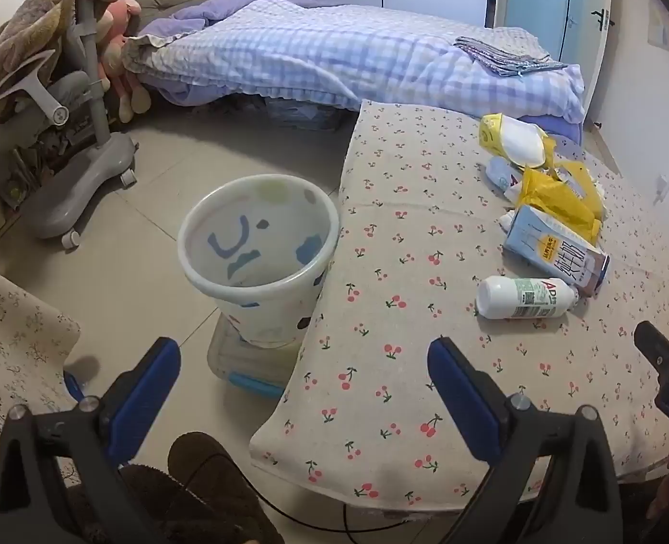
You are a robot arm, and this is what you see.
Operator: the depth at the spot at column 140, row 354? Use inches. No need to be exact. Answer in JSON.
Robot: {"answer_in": 20}
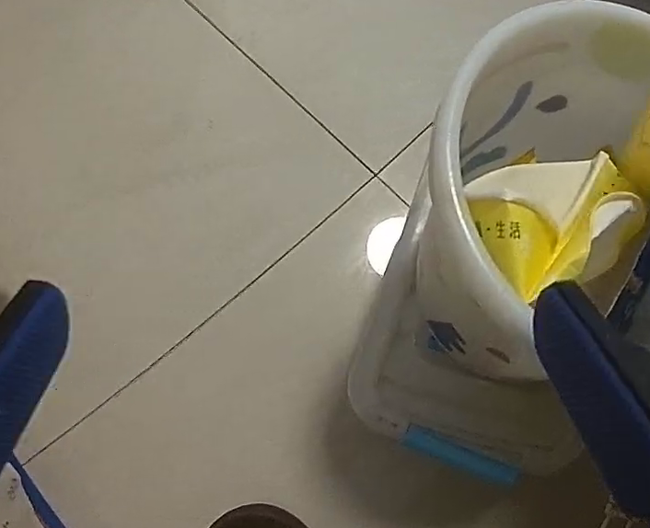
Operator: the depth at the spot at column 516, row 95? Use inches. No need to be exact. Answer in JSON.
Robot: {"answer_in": 12}
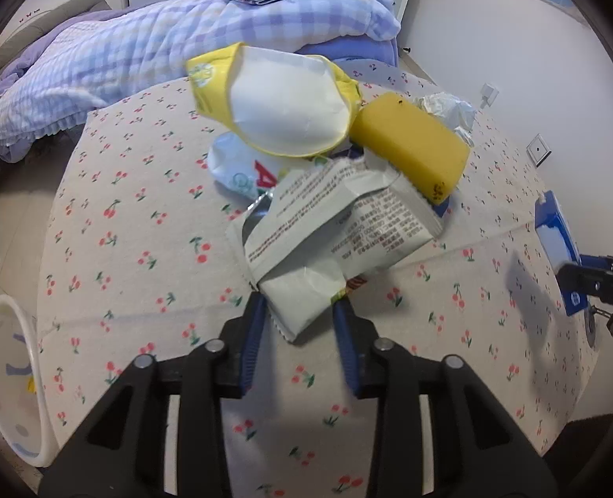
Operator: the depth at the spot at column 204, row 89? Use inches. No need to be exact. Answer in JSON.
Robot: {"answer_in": 4}
